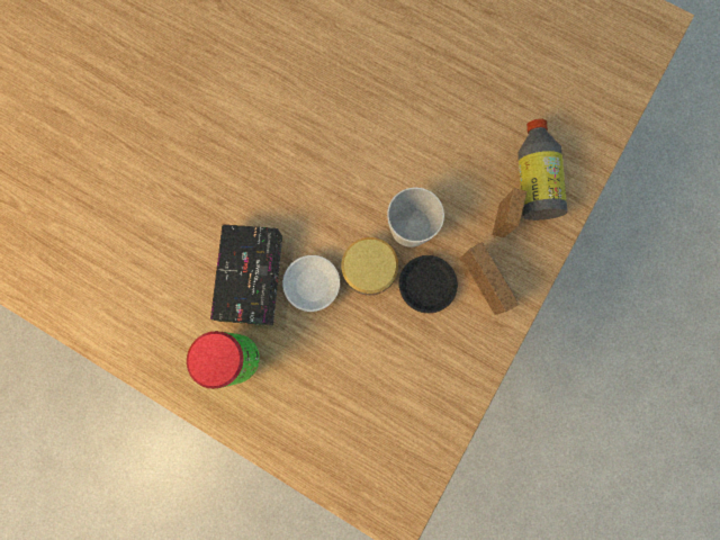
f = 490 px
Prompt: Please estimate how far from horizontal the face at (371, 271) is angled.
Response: 0°

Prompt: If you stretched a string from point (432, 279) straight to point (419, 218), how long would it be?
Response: 3.9 in

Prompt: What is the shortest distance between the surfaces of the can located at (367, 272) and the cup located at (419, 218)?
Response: 0.5 in

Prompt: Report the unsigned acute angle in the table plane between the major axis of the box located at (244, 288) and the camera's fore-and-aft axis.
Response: 6°

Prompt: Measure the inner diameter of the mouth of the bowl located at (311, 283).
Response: 3.1 in

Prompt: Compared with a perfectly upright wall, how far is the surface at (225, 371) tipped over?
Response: 90°

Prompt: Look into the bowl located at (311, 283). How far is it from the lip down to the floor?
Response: 0.8 in

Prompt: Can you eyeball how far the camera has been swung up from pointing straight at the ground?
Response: 10°

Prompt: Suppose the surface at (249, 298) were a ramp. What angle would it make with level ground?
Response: 0°

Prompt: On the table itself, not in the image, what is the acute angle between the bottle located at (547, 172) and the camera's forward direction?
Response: 0°

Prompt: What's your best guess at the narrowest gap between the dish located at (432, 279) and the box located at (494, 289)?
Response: 0.9 in

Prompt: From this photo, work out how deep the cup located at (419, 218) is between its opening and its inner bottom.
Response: 2.7 in

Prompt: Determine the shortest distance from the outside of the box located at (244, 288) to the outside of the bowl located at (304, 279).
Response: 0.5 in

